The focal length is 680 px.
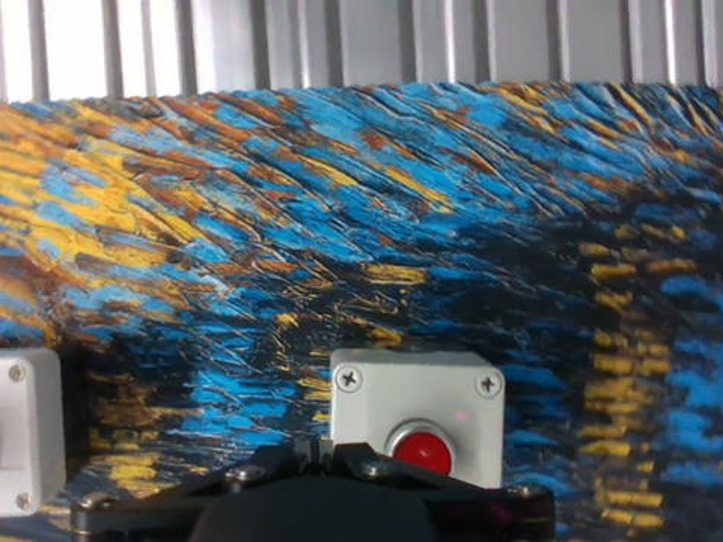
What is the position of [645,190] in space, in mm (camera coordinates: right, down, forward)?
(154, -44, 380)

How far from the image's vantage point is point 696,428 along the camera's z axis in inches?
15.21

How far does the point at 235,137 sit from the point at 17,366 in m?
0.159

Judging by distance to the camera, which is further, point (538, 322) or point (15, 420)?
point (538, 322)

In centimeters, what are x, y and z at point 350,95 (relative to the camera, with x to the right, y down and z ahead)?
(-0.6, -9.5, 36.9)

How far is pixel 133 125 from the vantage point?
0.363 meters

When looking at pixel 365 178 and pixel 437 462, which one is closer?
pixel 437 462

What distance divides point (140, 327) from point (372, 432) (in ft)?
0.493

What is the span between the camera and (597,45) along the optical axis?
37.7 cm

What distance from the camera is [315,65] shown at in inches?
14.53

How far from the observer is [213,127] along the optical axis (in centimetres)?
36.5

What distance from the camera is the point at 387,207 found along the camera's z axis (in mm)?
372

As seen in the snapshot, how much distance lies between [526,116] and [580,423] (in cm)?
17.0

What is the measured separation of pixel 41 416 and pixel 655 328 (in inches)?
12.51

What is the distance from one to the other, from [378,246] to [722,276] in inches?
7.40

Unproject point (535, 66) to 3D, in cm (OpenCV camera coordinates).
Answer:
(9.4, -11.1, 37.6)

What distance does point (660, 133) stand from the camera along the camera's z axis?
1.246 feet

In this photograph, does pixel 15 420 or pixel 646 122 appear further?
pixel 646 122

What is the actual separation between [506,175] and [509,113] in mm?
33

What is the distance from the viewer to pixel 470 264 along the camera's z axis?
14.79 inches

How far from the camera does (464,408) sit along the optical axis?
11.59 inches
